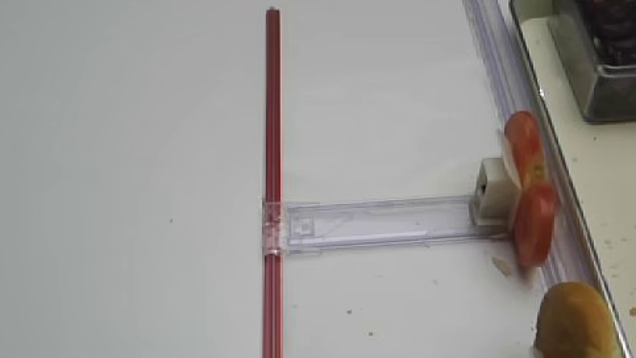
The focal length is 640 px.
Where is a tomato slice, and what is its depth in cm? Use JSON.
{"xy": [539, 203], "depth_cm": 34.3}
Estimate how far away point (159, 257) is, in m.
0.40
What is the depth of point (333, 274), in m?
0.39
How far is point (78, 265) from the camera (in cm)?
39.8
